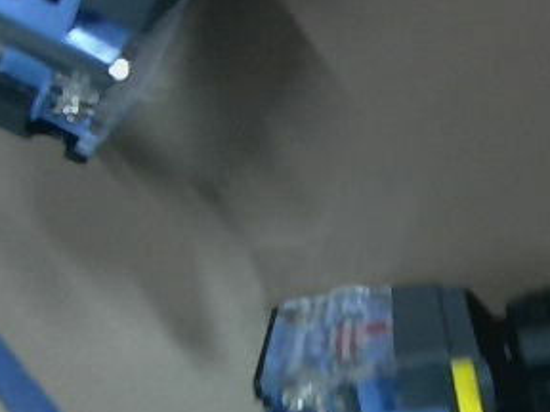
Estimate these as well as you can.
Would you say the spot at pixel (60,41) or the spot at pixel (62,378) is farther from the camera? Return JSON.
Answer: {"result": "spot at pixel (62,378)"}
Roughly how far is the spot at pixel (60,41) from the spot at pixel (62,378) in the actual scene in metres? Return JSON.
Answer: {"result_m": 0.087}
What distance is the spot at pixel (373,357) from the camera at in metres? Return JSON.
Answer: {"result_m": 0.156}
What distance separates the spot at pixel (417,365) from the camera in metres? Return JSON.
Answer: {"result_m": 0.153}
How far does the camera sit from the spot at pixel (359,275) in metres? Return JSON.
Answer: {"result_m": 0.185}
